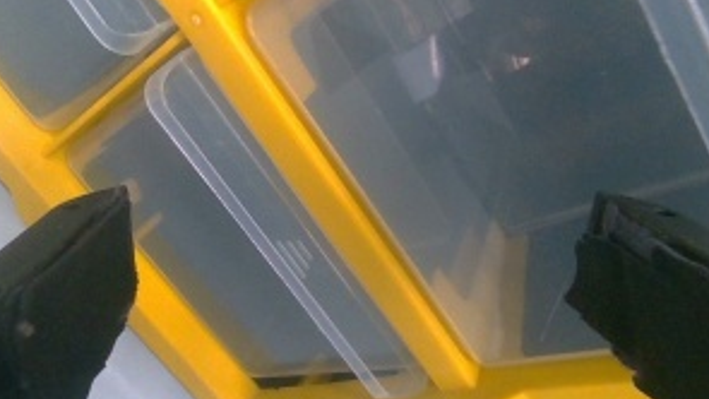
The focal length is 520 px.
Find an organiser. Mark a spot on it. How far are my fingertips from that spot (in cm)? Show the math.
Where the fingertips would meet: pixel (343, 217), depth ~ 11.2 cm
Organiser: pixel (294, 284), depth ~ 14.2 cm
Ahead = object depth - fingertip depth = 14.2 - 11.2 = 3.0 cm
Right of the fingertips ~ -1.1 cm
Down from the fingertips ~ 2.0 cm
Straight-line distance = sqrt(ahead**2 + right**2 + down**2) = sqrt(3.0**2 + (-1.1)**2 + 2.0**2) = 3.8 cm
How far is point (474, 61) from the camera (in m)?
0.102
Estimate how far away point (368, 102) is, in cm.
11.6
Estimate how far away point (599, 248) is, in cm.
8.4
